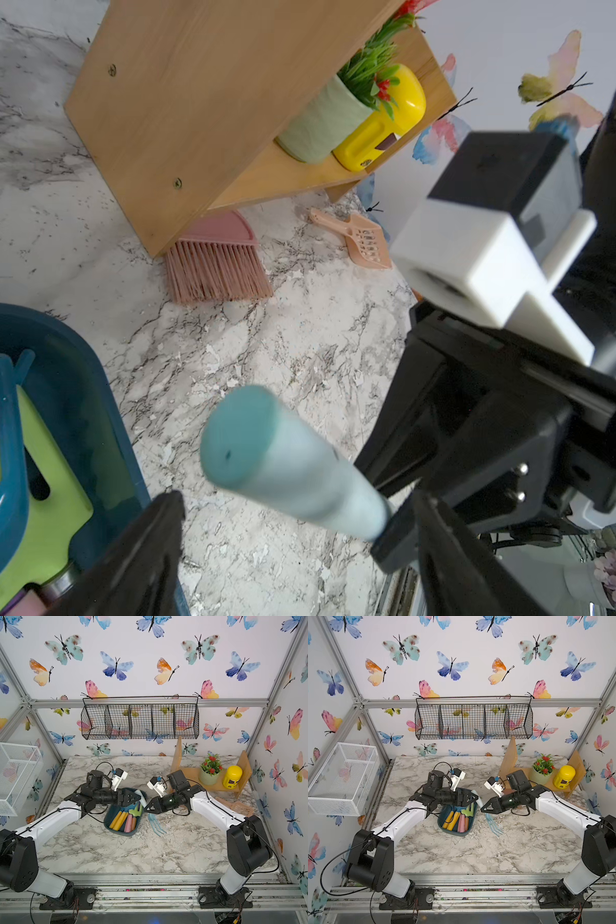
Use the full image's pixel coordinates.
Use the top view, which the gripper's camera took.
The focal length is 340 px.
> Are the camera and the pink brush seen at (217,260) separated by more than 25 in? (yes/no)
no
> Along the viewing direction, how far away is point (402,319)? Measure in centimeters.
Estimated at 62 cm.
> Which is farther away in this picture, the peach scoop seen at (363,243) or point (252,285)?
I think the peach scoop seen at (363,243).
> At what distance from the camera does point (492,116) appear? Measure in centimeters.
Its depth is about 57 cm.
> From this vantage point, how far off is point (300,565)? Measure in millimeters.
The depth is 309 mm.
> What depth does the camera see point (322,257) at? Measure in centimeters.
Close to 51 cm.
